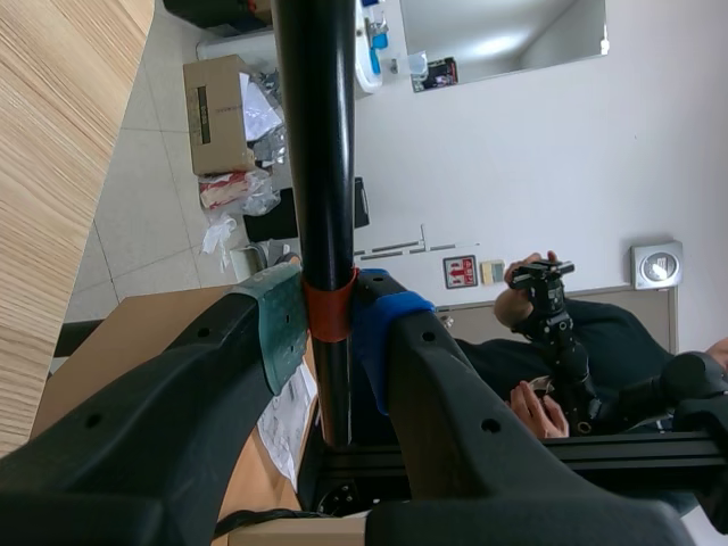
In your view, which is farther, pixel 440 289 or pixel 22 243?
pixel 440 289

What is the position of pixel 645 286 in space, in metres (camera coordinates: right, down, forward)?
(1.329, 0.075, 2.136)

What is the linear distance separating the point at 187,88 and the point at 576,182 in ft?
5.784

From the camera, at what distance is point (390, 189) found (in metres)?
2.205

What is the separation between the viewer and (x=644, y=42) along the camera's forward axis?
6.300ft

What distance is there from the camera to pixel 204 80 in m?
1.763

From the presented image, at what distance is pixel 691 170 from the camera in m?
2.012

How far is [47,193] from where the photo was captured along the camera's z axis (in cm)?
31.7

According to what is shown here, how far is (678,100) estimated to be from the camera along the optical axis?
195.4cm

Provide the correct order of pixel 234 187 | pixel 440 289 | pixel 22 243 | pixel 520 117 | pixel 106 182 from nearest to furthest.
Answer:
pixel 22 243
pixel 106 182
pixel 234 187
pixel 520 117
pixel 440 289

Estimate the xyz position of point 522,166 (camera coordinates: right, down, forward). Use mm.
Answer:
(717, -492, 2101)

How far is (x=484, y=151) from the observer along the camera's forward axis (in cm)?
210.8

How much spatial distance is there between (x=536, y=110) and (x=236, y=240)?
4.950ft

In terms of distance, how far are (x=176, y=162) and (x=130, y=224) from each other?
1.280 ft

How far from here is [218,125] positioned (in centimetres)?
175.8

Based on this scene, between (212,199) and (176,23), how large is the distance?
721mm

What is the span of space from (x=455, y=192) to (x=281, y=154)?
0.843m

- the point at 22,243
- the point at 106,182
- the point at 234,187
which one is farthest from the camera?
the point at 234,187

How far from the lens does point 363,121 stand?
84.52 inches

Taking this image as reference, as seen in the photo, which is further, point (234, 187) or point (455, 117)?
point (455, 117)

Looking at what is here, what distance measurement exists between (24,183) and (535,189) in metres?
2.109

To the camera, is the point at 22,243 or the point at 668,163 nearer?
the point at 22,243

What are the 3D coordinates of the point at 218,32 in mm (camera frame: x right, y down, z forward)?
(-715, -1120, 2071)
